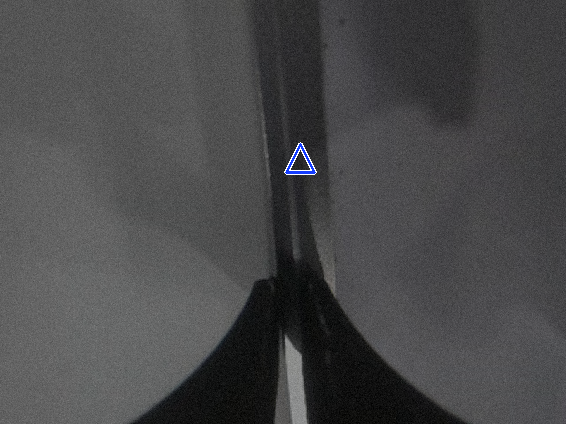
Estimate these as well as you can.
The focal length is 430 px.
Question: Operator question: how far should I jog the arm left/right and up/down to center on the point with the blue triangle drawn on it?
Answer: 0.2 cm to the right and 3.9 cm up

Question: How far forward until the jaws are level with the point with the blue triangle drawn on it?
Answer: 3.1 cm

